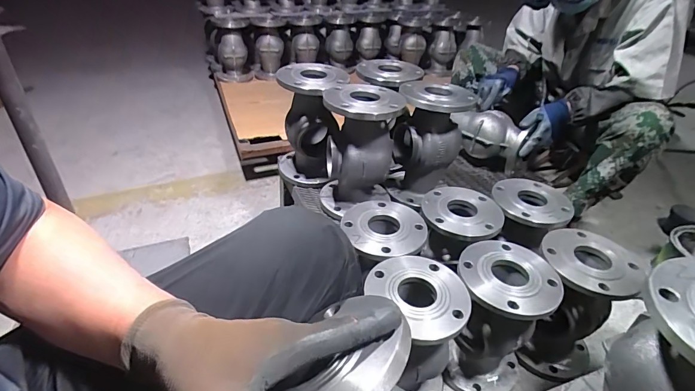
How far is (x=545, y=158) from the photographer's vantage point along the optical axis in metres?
1.537

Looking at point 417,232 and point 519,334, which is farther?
point 417,232

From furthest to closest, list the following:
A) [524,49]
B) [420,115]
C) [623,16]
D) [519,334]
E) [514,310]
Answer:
[524,49] → [623,16] → [420,115] → [519,334] → [514,310]

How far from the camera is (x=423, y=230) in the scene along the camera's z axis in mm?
787

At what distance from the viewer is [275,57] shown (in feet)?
5.889

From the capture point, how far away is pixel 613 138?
978 millimetres

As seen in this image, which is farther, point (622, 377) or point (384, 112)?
point (384, 112)

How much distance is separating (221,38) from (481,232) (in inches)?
60.39

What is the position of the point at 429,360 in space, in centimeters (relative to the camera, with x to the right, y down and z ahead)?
(14.3, 28.9, 66.7)

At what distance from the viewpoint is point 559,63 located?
1.229 metres

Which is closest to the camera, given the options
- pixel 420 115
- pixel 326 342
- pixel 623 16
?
pixel 326 342

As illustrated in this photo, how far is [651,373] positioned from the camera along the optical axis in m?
0.427

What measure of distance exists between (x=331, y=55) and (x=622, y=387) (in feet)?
6.747

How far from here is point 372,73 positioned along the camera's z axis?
3.291ft

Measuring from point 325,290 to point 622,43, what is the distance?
3.523 feet

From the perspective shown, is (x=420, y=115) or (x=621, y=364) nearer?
(x=621, y=364)

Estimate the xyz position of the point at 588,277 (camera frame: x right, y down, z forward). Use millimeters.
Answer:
(448, 152, 707)

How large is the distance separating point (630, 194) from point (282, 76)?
1.344 metres

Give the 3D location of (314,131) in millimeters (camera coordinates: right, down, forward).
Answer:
(-89, -175, 1032)

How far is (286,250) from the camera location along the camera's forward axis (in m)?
0.376

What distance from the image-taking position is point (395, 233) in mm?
768

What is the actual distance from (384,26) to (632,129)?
5.173 ft

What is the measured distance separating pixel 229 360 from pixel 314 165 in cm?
79.1
